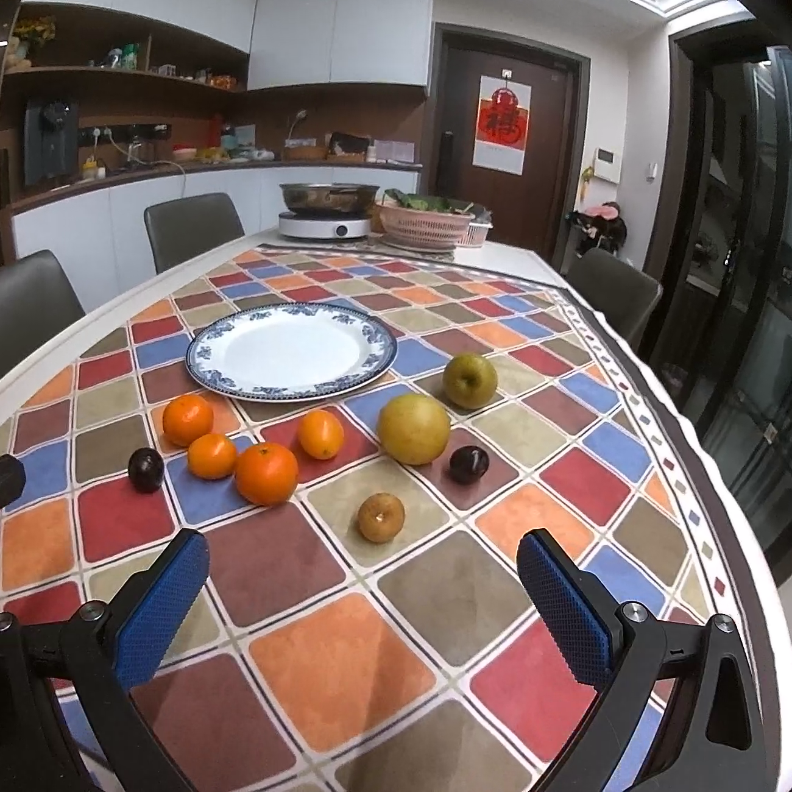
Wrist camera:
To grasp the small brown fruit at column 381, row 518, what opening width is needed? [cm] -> Side to side, the width of the small brown fruit at column 381, row 518 is about 3.1cm.
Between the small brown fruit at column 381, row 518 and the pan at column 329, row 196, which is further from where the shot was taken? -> Checking the pan at column 329, row 196 against the small brown fruit at column 381, row 518, the farther from the camera turns out to be the pan.
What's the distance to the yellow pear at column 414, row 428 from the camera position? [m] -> Relative to the camera, the yellow pear at column 414, row 428 sits at a depth of 0.242m.
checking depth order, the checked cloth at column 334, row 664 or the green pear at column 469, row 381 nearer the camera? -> Between the green pear at column 469, row 381 and the checked cloth at column 334, row 664, the nearer to the camera turns out to be the checked cloth.
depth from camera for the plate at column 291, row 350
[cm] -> The camera is separated from the plate at column 291, row 350 by 38.8cm.
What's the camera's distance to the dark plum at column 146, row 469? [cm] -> From the lens, the dark plum at column 146, row 469 is about 21.9cm away.
